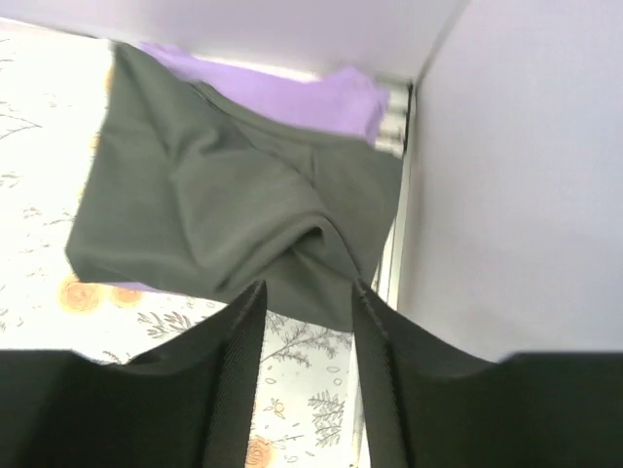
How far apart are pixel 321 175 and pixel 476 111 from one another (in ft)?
0.408

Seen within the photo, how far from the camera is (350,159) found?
323mm

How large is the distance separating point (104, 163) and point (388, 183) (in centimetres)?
23.2

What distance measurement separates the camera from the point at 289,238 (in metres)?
0.252

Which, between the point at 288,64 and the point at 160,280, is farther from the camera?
the point at 288,64

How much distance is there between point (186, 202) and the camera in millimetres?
286

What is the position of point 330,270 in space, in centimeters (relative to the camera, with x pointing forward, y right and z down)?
(28.9, 1.4, 2.4)

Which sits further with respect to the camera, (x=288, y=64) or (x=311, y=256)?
(x=288, y=64)

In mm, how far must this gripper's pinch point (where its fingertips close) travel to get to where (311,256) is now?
130

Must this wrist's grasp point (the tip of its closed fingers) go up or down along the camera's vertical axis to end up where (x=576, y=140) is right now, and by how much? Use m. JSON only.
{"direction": "up", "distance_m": 0.062}

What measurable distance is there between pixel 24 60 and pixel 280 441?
16.63 inches

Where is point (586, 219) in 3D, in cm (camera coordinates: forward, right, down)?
(15.5, 11.2, -0.8)

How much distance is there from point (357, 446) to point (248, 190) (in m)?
0.237

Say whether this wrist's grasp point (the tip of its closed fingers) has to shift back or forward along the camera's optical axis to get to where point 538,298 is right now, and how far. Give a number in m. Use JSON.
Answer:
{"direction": "forward", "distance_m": 0.027}

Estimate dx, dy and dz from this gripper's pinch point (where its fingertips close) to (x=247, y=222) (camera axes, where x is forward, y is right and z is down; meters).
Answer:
(0.119, -0.044, -0.030)

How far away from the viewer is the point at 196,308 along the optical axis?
337 mm

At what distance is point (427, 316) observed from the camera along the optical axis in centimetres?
29.9

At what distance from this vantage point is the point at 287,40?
358mm

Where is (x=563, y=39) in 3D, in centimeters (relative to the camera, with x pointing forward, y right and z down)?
(18.3, 12.2, -9.6)

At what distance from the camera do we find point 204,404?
6.4 centimetres

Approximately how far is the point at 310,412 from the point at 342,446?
0.040 meters

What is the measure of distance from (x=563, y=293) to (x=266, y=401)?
0.826ft

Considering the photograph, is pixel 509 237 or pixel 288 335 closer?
pixel 509 237

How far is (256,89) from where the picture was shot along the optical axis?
342 mm

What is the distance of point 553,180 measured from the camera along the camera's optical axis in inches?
6.98

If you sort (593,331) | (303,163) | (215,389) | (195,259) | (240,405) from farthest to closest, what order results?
1. (303,163)
2. (195,259)
3. (593,331)
4. (240,405)
5. (215,389)

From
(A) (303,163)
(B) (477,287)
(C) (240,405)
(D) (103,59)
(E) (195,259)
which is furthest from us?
(D) (103,59)
